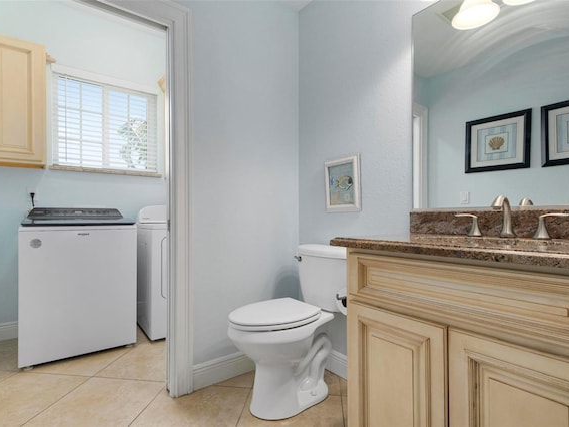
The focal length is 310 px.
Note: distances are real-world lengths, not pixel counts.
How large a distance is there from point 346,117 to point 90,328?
2176 mm

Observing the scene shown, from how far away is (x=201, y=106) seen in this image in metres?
1.74

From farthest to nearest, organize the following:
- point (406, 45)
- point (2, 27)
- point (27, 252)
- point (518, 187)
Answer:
point (2, 27) > point (27, 252) > point (406, 45) > point (518, 187)

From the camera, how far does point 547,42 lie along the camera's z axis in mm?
1157

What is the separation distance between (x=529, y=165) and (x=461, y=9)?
0.75 m

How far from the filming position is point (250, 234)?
1.96 metres

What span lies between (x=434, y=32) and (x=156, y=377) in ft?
7.73

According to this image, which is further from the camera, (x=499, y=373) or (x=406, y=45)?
(x=406, y=45)

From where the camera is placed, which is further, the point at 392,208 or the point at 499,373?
the point at 392,208

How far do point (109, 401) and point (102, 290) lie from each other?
2.60ft

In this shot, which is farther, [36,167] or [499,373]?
[36,167]

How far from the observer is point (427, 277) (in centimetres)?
87

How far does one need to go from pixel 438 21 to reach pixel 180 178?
1.45 metres

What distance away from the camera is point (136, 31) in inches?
112

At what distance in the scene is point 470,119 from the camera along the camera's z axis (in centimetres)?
134

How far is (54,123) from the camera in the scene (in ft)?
8.30

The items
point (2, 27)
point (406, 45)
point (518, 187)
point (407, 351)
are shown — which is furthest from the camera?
point (2, 27)

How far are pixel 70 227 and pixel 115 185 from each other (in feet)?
2.59

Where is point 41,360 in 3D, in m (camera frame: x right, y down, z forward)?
(-1.53, 0.92, 1.90)

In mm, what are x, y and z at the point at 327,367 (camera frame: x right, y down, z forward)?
(264, 962, 1942)

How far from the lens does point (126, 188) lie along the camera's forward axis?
2.79m

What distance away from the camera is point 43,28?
2.41 m

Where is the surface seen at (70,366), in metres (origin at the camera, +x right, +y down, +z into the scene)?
(-1.37, 0.98, 1.94)
